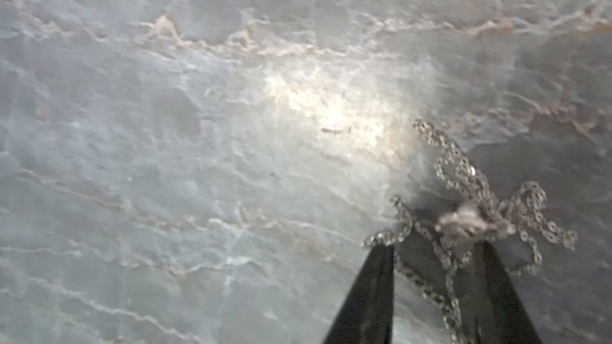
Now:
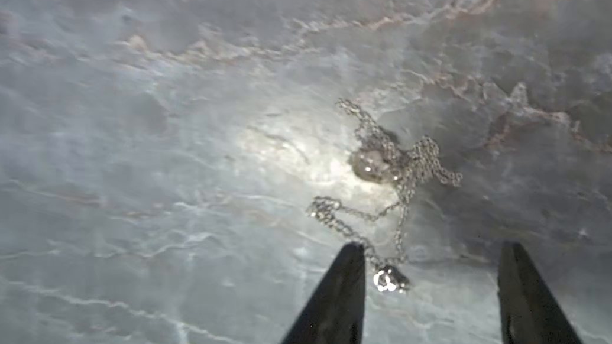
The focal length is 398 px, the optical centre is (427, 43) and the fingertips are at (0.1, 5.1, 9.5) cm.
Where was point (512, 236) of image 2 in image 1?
out of view
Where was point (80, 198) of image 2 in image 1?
[102, 200]
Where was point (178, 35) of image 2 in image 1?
[215, 20]
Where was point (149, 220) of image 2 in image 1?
[181, 234]
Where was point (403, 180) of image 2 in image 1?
[496, 231]
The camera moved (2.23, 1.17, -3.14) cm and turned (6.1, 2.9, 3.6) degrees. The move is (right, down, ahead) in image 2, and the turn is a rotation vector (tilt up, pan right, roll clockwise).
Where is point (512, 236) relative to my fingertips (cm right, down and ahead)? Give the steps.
Same point in image 1: out of view, so can't triangulate
Depth ~ 12.0 cm
Right of the camera ~ 2.6 cm
Down from the camera ~ 5.4 cm
From the fingertips = (right, down, depth) - fingertips = (2.6, 5.4, 12.0) - (0.1, 5.1, 9.5) = (2.5, 0.3, 2.5) cm
Between the fingers? no
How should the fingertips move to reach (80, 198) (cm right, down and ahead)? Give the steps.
Same point in image 1: (102, 200)
Lens distortion: small
Corrected for the turn = (102, 200) rotated by (-6.1, -2.9, -3.6) degrees = (61, 283)
Parallax in y = 283 - 198 = 85 px
Pixels from centre = 283 - 43 = 240 px
Depth = (focal length * move down - pixels from centre * move ahead) / parallax = (398 * 1.17 - 240 * (-3.14)) / 85 = (465.66 - (-753.6)) / 85 = 1219.26 / 85 = 14.3 cm
Right of the camera ~ -12.5 cm
Down from the camera ~ 5.3 cm
From the fingertips = (right, down, depth) - fingertips = (-12.5, 5.3, 14.3) - (0.1, 5.1, 9.5) = (-12.6, 0.2, 4.8) cm
Between the fingers? no
